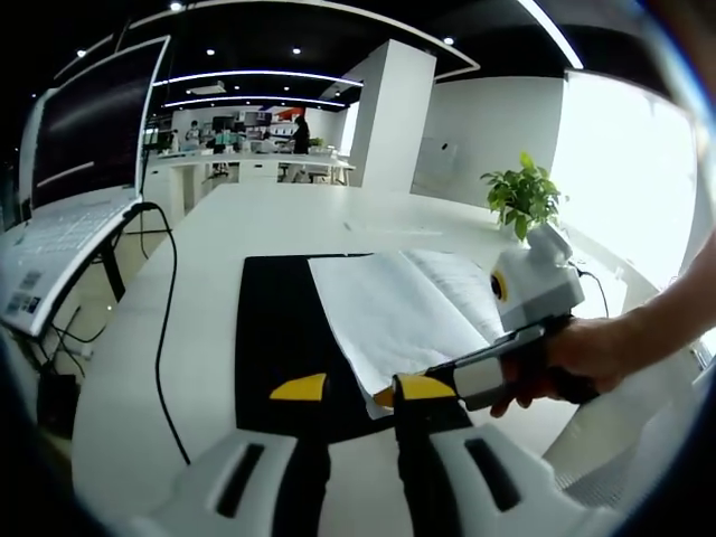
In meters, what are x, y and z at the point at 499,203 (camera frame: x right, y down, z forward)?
(0.575, -0.270, 0.830)

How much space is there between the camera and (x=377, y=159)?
272.8cm

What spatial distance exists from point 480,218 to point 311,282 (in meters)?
1.04

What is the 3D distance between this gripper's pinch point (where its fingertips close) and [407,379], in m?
0.02

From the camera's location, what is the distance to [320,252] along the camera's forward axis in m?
0.44

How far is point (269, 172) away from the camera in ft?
6.86

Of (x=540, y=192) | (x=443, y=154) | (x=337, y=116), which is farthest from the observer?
(x=337, y=116)

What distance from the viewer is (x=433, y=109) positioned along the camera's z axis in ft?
10.62

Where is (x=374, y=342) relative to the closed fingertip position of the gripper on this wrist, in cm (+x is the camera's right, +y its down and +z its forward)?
(1.1, 2.6, 14.1)

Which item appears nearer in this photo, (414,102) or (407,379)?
(407,379)

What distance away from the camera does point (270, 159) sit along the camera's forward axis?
2096mm

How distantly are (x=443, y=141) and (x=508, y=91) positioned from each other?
4.408ft

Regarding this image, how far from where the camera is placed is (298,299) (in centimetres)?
30.6

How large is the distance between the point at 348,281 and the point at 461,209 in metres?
1.04

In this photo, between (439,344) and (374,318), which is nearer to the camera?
(439,344)

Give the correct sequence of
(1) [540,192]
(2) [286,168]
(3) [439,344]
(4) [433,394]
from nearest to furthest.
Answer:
(4) [433,394] < (3) [439,344] < (1) [540,192] < (2) [286,168]

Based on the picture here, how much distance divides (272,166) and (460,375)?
242.3 cm

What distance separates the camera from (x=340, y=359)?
231 millimetres

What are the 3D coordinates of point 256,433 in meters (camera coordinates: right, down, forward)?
(-0.033, 0.053, 0.056)

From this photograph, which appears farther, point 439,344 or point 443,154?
point 443,154

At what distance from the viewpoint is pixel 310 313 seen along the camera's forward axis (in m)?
0.29

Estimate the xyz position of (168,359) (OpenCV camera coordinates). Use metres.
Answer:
(-0.203, 0.097, 0.172)

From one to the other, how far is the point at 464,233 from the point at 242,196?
0.79 meters

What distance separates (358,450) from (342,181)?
352.0 centimetres

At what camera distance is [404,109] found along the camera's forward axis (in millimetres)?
2467

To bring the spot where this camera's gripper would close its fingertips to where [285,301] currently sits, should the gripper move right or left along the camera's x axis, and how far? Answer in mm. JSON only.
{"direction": "left", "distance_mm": 103}

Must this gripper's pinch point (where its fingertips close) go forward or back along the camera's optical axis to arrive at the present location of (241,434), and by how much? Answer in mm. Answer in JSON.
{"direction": "back", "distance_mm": 62}
